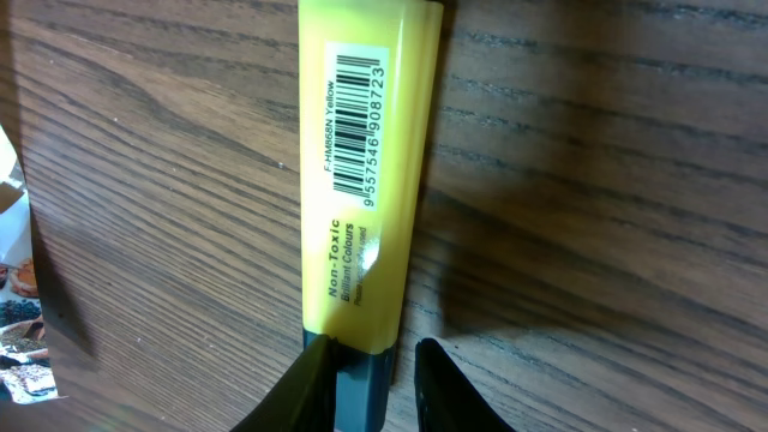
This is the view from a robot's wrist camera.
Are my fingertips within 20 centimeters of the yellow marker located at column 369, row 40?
Yes.
